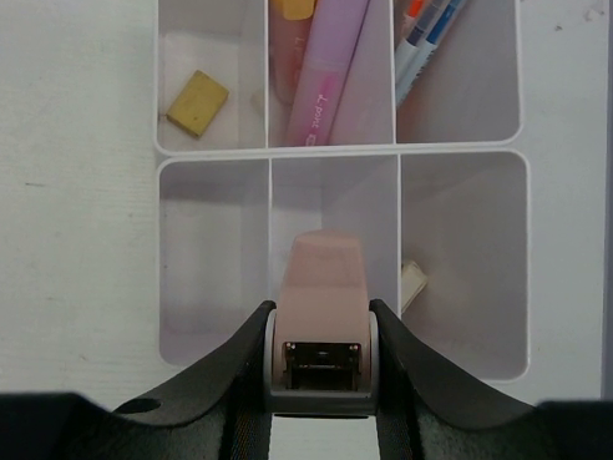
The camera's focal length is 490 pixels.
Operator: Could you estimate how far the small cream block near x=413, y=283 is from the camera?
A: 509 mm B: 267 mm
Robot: B
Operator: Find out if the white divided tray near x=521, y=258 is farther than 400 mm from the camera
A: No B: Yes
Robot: A
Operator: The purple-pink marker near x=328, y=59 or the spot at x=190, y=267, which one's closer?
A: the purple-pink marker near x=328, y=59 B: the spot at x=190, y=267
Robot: A
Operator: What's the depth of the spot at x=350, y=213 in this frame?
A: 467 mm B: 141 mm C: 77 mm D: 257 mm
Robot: D
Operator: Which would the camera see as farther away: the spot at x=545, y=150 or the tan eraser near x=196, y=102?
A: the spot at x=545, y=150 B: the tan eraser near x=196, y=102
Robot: A
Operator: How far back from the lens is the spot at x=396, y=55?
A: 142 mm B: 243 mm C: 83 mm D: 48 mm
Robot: B
